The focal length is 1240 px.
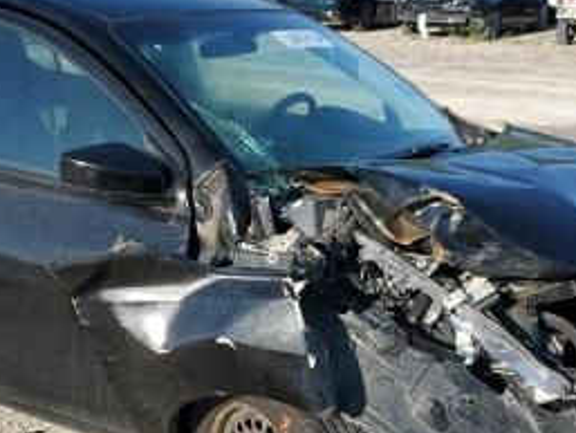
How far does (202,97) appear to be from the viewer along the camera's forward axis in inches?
160

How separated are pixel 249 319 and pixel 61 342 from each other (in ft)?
2.57

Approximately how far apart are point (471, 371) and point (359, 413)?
0.33 meters

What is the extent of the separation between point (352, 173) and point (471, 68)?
1806 centimetres

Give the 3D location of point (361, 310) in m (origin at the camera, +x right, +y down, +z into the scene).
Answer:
(0.21, 0.26, 3.46)

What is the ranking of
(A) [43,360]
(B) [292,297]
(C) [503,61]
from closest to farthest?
(B) [292,297]
(A) [43,360]
(C) [503,61]

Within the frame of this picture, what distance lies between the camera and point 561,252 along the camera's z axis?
3.45 metres

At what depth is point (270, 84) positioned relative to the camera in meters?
4.44

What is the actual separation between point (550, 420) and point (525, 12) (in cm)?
2680

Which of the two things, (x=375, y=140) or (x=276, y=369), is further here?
(x=375, y=140)

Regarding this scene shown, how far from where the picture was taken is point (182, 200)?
3704 mm

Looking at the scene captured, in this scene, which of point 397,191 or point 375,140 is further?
point 375,140

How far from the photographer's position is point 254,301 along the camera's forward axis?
3.41 meters

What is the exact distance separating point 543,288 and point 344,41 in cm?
196

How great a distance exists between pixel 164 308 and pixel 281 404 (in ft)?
1.48

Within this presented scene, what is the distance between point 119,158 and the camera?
368 cm

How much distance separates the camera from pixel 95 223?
381cm

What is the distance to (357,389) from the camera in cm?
339

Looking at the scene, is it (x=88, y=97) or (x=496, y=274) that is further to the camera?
(x=88, y=97)

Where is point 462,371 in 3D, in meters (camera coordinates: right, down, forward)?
(0.47, 0.41, 3.33)

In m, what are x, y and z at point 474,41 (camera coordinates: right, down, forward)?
(4.13, -3.89, 28.12)

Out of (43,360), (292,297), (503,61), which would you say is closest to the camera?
(292,297)

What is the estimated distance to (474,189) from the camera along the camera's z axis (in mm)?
3692
